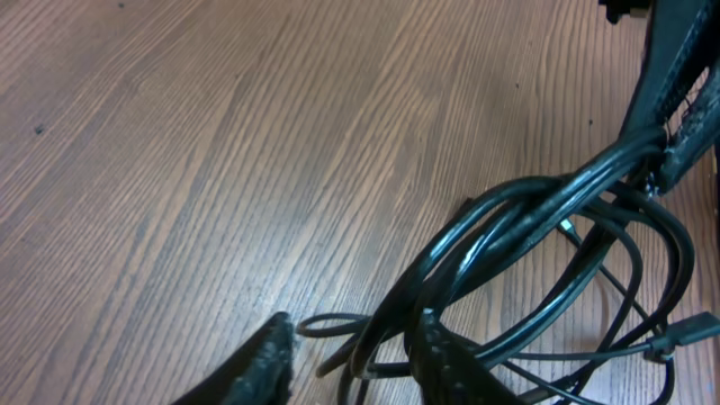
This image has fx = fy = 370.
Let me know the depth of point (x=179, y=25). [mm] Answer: about 382 millimeters
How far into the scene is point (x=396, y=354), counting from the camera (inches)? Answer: about 10.8 inches
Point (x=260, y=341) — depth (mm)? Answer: about 74 millimeters
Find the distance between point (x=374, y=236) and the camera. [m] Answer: about 0.310 meters
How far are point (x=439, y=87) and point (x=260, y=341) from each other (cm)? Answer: about 35.9 centimeters
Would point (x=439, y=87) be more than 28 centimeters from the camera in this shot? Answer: yep
